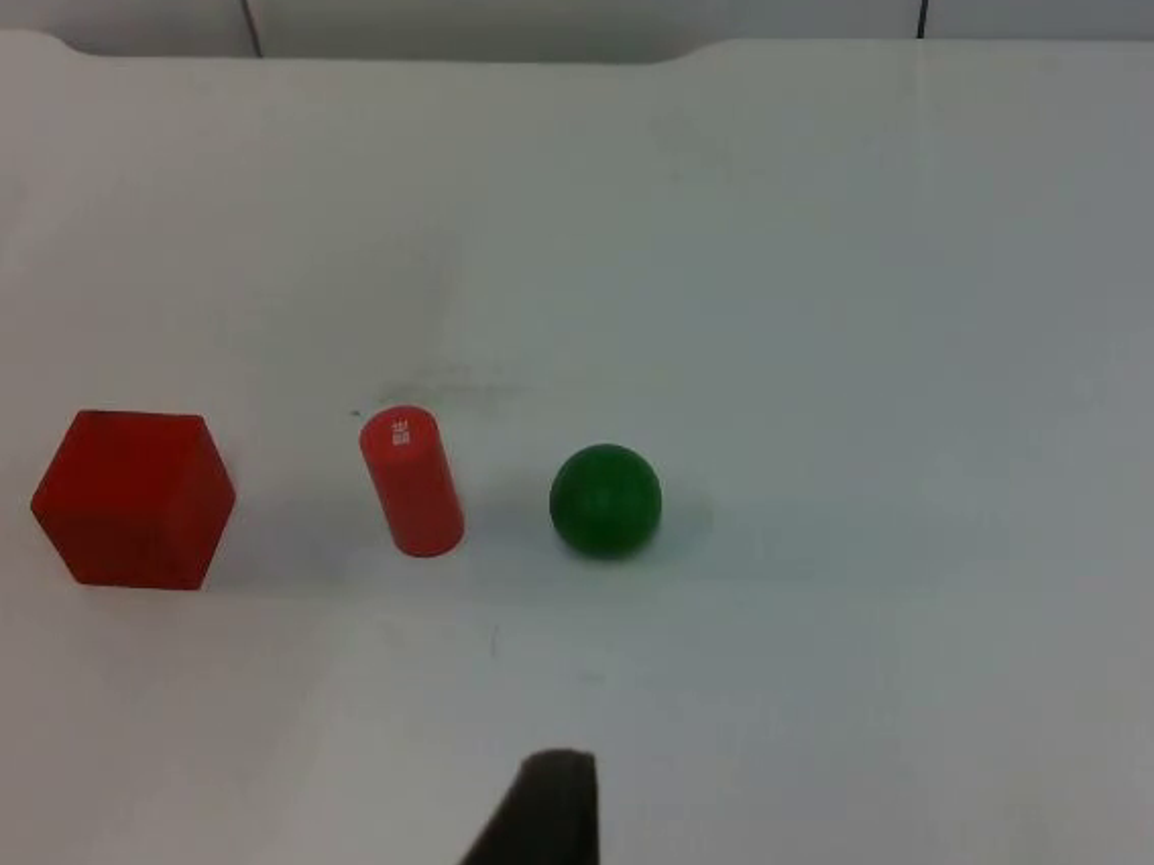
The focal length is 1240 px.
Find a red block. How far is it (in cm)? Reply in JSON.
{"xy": [133, 501], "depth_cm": 44.8}
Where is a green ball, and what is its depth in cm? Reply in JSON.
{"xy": [603, 501], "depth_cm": 45.9}
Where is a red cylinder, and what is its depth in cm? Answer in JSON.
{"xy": [399, 440], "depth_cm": 44.7}
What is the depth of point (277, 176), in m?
0.652
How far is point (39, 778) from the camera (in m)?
0.430
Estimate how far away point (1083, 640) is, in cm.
45.2
